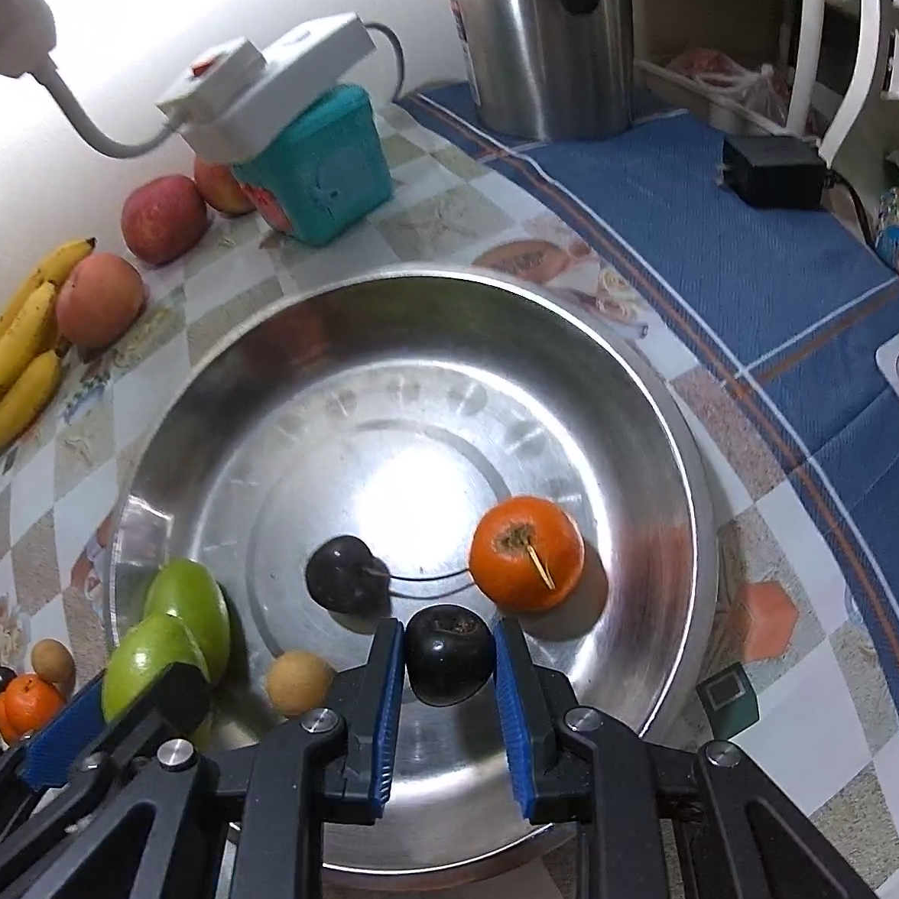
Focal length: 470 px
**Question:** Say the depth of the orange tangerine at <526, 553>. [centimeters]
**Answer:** Its depth is about 13.4 centimeters.

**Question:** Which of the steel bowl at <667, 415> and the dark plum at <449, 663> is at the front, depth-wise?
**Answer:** The dark plum, it seems.

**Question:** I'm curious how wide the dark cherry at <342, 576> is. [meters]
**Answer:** Around 0.031 meters across.

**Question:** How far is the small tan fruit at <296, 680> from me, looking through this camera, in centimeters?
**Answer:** 14.6 centimeters from the camera.

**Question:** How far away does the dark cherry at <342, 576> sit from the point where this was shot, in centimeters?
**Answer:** Looks like 15.6 centimeters.

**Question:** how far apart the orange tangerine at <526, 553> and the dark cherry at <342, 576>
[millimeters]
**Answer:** About 63 millimeters, straight-line.

